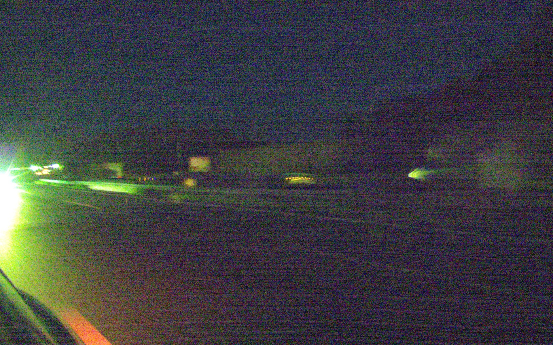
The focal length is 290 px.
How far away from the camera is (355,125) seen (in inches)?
1659

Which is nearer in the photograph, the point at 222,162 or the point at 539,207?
the point at 539,207

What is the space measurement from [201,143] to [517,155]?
53.9 m

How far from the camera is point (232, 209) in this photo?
42.9 feet

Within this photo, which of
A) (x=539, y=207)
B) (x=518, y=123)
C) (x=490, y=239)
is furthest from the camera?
(x=518, y=123)

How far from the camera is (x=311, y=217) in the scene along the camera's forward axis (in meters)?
10.1

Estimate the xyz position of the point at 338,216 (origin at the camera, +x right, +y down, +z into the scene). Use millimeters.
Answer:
(2516, 1642, 10915)

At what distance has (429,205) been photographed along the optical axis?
9.54 meters

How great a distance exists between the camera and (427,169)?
30.3 meters

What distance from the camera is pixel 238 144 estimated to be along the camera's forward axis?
63059 mm

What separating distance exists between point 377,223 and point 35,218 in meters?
12.4

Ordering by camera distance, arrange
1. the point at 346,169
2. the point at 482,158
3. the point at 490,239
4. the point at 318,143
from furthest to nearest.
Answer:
the point at 318,143 → the point at 346,169 → the point at 482,158 → the point at 490,239

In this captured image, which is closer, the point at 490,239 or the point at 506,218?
the point at 490,239

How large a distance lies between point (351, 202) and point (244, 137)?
53418 millimetres

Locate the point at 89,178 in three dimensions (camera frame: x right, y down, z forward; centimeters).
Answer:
(-2082, 74, 3273)

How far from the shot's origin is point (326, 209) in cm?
1153

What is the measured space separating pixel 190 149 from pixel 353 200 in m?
57.2

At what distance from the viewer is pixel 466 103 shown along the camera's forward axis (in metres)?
31.0

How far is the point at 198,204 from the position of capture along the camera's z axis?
1582cm

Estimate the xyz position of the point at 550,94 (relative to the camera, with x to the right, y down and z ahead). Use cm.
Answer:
(2362, -641, 2442)

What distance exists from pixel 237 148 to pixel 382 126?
33.6m

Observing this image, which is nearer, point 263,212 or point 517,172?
point 263,212

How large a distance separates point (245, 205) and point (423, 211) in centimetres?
816
